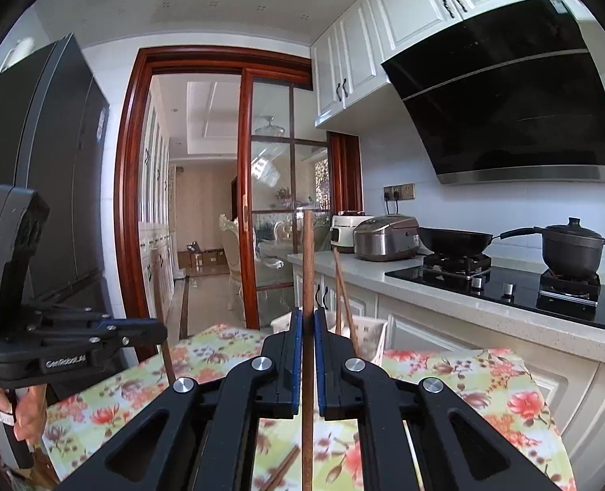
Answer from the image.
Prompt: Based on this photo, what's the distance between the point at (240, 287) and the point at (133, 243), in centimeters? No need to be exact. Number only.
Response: 154

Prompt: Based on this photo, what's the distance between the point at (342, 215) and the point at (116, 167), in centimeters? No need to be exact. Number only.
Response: 137

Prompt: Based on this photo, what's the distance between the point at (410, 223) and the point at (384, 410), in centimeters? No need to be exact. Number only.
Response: 119

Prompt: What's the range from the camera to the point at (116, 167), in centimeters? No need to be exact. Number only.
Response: 107

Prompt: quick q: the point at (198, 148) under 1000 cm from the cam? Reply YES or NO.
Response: YES

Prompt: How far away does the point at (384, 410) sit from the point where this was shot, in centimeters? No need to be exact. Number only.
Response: 6

